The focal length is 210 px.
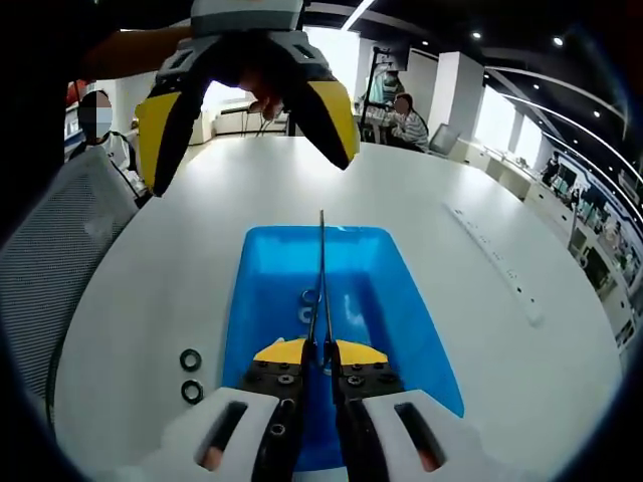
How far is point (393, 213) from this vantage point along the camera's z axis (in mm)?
317

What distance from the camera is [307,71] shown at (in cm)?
8.1

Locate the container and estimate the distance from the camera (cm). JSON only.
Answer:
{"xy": [387, 301], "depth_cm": 16.6}

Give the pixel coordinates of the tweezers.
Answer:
[323,271]

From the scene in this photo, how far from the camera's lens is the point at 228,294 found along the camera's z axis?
17.6 centimetres

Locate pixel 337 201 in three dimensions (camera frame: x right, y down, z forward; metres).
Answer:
(0.022, -0.069, 0.327)

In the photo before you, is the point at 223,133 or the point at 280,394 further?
the point at 223,133

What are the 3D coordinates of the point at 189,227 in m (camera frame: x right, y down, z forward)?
(-0.179, -0.024, 0.244)

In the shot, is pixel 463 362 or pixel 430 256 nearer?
pixel 463 362

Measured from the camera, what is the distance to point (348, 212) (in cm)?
30.3

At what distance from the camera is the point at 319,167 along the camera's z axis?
441 mm

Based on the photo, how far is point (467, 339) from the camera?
0.510ft

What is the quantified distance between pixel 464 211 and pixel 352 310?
355mm

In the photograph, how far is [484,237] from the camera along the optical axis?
29.9cm

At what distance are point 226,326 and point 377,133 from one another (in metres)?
2.355

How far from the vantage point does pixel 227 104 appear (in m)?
3.249

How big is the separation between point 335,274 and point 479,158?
130.96 inches

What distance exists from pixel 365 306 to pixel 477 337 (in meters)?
0.126

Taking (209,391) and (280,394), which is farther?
(209,391)
